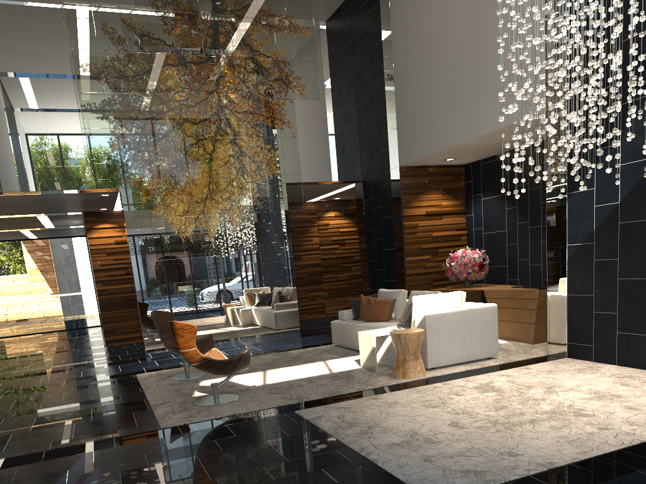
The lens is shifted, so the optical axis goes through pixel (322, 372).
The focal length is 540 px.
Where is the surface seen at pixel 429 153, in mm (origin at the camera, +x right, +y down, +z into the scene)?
(1605, -3312, 8213)

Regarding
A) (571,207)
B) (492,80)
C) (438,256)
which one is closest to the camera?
(571,207)

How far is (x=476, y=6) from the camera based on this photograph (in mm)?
6833

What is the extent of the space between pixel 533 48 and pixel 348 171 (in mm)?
4432

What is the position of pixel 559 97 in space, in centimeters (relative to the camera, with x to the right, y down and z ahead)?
(187, -217, 429)

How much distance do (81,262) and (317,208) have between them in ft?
27.1

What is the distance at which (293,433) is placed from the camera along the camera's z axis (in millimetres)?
4504

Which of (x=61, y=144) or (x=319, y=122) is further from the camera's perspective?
(x=319, y=122)

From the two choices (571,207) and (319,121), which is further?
(319,121)

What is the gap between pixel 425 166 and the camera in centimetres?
918

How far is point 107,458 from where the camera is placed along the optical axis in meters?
4.29

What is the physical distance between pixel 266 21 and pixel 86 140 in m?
3.32

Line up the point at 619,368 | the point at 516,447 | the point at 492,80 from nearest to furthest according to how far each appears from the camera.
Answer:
the point at 516,447, the point at 619,368, the point at 492,80

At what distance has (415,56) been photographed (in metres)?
8.15

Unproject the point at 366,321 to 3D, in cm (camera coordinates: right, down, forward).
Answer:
(64, -76, 812)

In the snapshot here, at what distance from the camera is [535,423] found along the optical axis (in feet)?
13.7

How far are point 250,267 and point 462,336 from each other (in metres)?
4.63

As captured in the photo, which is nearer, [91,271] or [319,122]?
[319,122]

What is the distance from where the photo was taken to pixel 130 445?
458 centimetres

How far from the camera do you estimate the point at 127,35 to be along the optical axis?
24.9ft

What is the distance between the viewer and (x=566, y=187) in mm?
6011

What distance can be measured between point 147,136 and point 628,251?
651cm

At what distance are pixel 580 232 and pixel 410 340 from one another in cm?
219
